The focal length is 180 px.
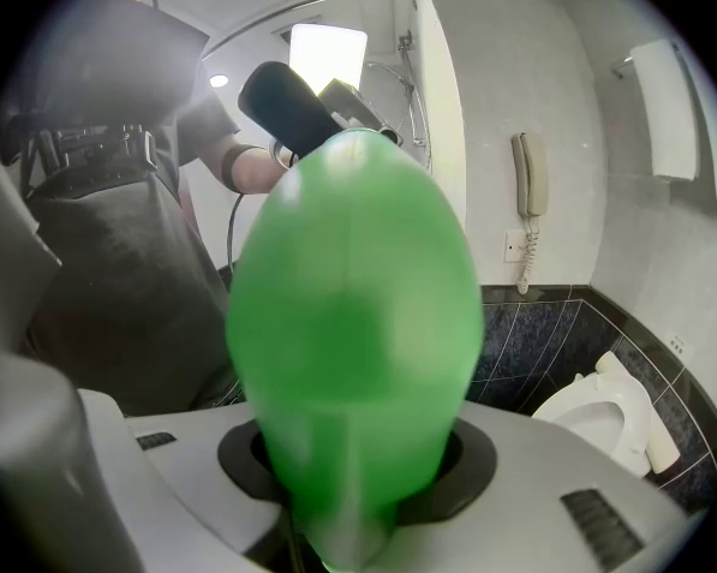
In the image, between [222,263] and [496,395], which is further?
[222,263]

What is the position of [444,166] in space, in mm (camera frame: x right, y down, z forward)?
(299, -420, 533)

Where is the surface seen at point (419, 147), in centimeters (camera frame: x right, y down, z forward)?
(30.9, -70.9, 77.0)

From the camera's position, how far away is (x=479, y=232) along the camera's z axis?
437mm

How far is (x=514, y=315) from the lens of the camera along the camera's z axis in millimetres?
516

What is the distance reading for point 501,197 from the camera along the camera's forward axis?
1.260 feet

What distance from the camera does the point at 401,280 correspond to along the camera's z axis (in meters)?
0.048

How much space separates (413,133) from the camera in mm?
739

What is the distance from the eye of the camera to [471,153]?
35.8cm

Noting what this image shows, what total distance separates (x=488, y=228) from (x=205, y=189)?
1711 millimetres

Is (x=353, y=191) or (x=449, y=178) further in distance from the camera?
(x=449, y=178)

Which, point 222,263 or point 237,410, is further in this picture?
point 222,263

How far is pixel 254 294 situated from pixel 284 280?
1.4 cm

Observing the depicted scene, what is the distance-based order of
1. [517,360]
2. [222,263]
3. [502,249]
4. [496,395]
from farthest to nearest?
[222,263] → [496,395] → [517,360] → [502,249]

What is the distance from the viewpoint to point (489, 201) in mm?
397

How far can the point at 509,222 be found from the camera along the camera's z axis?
1.328 feet

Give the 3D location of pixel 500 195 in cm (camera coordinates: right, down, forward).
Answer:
(37.5, -24.6, 38.3)

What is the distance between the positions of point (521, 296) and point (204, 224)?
1873 millimetres

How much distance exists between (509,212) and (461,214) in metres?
0.137

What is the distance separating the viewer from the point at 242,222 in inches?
49.44

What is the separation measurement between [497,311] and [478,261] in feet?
0.680

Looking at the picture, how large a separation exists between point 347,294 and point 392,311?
1.3 centimetres

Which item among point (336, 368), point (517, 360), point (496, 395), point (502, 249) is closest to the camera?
point (336, 368)
